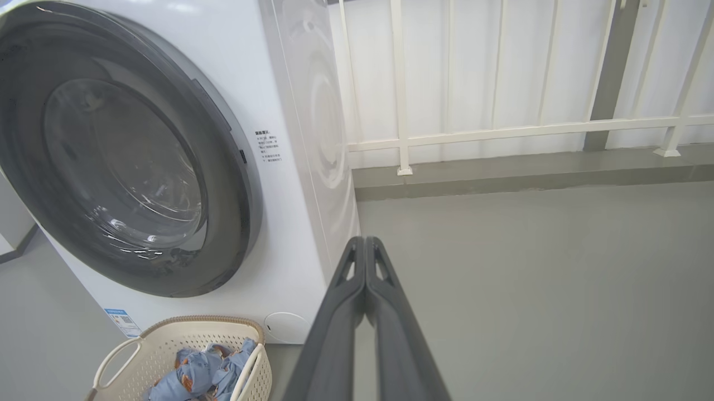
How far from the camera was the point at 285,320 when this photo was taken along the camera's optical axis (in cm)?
56.7

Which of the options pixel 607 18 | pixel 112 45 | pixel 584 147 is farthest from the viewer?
pixel 584 147

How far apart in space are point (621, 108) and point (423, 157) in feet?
2.703

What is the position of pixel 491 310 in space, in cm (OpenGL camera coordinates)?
(32.0, -25.9, -63.9)

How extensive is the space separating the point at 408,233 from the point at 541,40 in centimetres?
89.0

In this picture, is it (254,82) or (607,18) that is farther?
(607,18)

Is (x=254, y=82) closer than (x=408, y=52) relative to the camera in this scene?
Yes

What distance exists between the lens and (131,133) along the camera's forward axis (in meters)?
0.448

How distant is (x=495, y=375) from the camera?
1.674 ft

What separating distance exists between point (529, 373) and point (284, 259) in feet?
1.659

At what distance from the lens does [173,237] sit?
0.523 m

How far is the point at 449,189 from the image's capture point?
118.2 centimetres

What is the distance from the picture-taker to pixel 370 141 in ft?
4.096

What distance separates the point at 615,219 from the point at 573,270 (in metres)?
0.338

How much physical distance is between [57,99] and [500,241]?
3.502 ft

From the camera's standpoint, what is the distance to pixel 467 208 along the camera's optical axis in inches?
41.87

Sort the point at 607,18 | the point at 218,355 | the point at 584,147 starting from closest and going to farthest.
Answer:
1. the point at 218,355
2. the point at 607,18
3. the point at 584,147

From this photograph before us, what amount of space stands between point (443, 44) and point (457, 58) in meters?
0.075

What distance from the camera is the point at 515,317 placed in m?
0.612

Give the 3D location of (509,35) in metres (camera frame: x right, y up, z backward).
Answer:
(0.581, 0.626, -1.009)

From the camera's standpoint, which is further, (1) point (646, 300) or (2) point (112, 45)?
(1) point (646, 300)

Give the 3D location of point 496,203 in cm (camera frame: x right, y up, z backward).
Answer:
(55.6, -0.9, -107.2)

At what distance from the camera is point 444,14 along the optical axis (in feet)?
3.305
